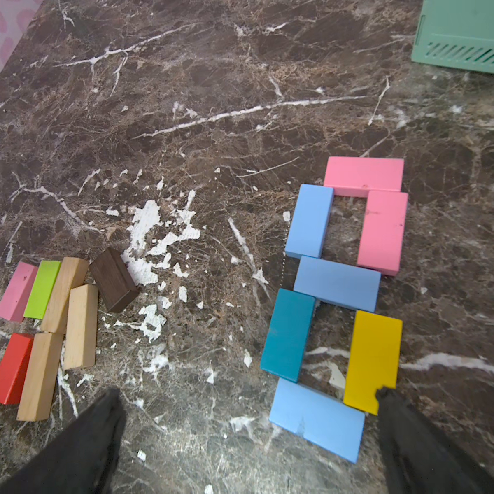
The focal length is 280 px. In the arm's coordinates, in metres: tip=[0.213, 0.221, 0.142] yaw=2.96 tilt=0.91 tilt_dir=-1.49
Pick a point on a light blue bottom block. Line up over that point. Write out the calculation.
Light blue bottom block: pixel (318, 421)
Going straight down, the gripper lands at: (301, 389)
Gap right in the picture ≈ 0.010 m
Gap up in the picture ≈ -0.018 m
Picture right, in the arm's axes = (cos(yaw), sin(yaw)) = (cos(2.96), sin(2.96)) = (-0.984, 0.181)
Picture up, in the arm's axes = (-sin(yaw), cos(yaw)) = (-0.181, -0.984)
Move = gap right * picture right + gap up * picture up = 0.010 * (-0.984, 0.181) + (-0.018) * (-0.181, -0.984) = (-0.007, 0.020) m
Target = tip + move = (0.213, 0.221) + (-0.007, 0.020) = (0.206, 0.241) m
Length of the move = sqrt((-0.007)^2 + 0.020^2) = 0.021 m
Lined up before the move (within 0.02 m)? 0.021 >= 0.02, so no
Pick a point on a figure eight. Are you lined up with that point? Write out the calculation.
Figure eight: pixel (337, 283)
Going straight down, the gripper lands at: (301, 389)
Gap right in the picture ≈ 0.032 m
Gap up in the picture ≈ 0.069 m
Picture right, in the arm's axes = (cos(yaw), sin(yaw)) = (cos(2.96), sin(2.96)) = (-0.984, 0.181)
Picture up, in the arm's axes = (-sin(yaw), cos(yaw)) = (-0.181, -0.984)
Move = gap right * picture right + gap up * picture up = 0.032 * (-0.984, 0.181) + 0.069 * (-0.181, -0.984) = (-0.044, -0.062) m
Target = tip + move = (0.213, 0.221) + (-0.044, -0.062) = (0.169, 0.159) m
Length of the move = sqrt((-0.044)^2 + (-0.062)^2) = 0.076 m
Lined up (within 0.02 m)? 0.076 >= 0.02, so no
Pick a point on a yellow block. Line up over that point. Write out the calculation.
Yellow block: pixel (374, 355)
Going straight down, the gripper lands at: (301, 389)
Gap right in the picture ≈ 0.051 m
Gap up in the picture ≈ 0.021 m
Picture right, in the arm's axes = (cos(yaw), sin(yaw)) = (cos(2.96), sin(2.96)) = (-0.984, 0.181)
Picture up, in the arm's axes = (-sin(yaw), cos(yaw)) = (-0.181, -0.984)
Move = gap right * picture right + gap up * picture up = 0.051 * (-0.984, 0.181) + 0.021 * (-0.181, -0.984) = (-0.054, -0.011) m
Target = tip + move = (0.213, 0.221) + (-0.054, -0.011) = (0.159, 0.210) m
Length of the move = sqrt((-0.054)^2 + (-0.011)^2) = 0.055 m
Lined up before the move (within 0.02 m)? 0.055 >= 0.02, so no
